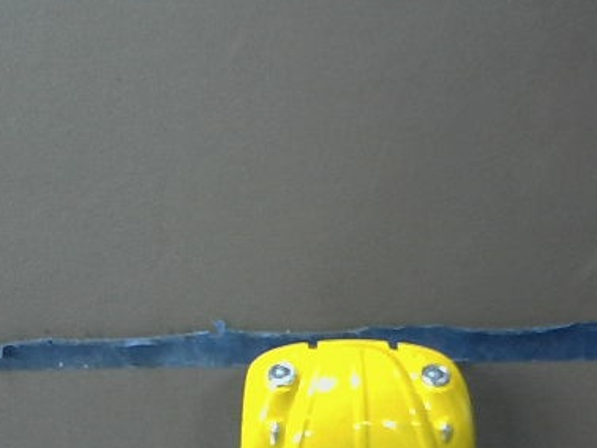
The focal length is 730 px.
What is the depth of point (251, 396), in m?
0.154
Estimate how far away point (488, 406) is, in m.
0.188
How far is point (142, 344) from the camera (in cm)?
18.6
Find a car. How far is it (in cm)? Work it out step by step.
Location: (359, 433)
Edge pixels: (242, 436), (474, 436)
Size in pixels = 474 - 242 = 232 px
True size ≈ 4.7 cm
Depth = focal length × true size / size in pixels = 730 × 4.7 / 232 = 14.8 cm
